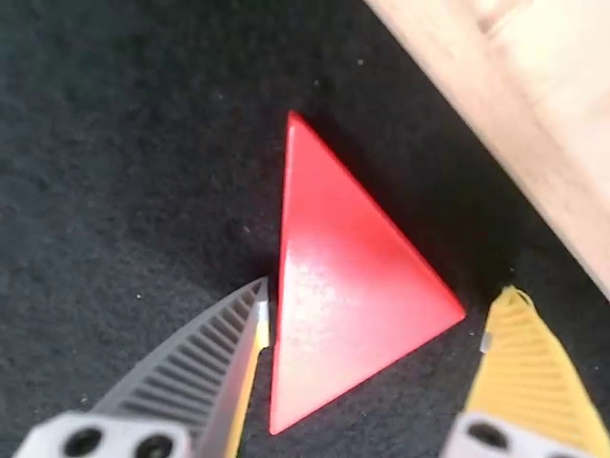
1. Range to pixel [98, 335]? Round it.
Approximately 11 cm
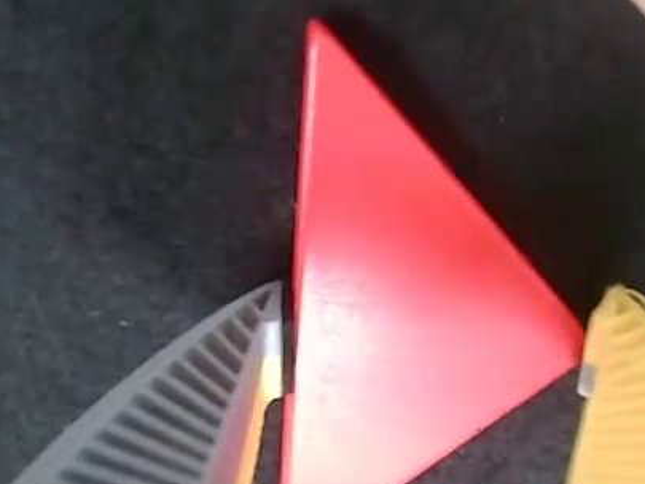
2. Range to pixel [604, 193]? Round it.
Approximately 11 cm
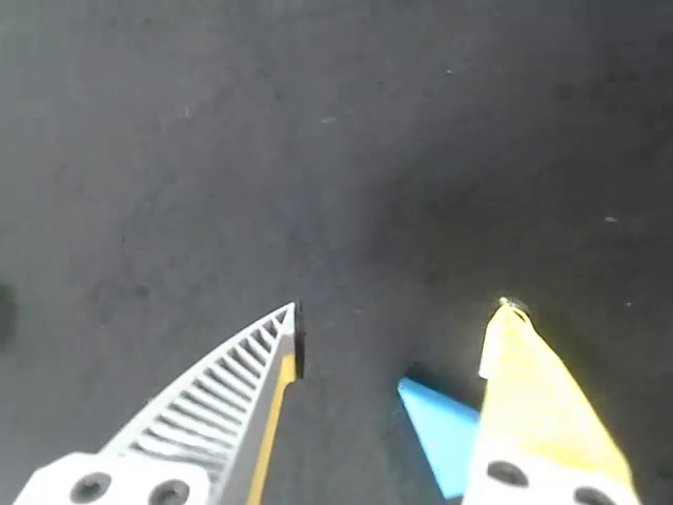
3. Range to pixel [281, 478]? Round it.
Approximately 16 cm
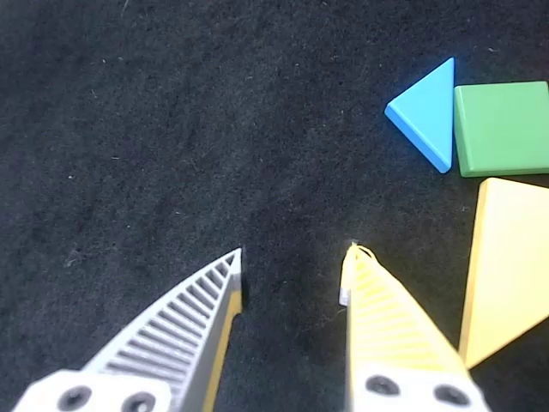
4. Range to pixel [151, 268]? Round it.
Approximately 15 cm
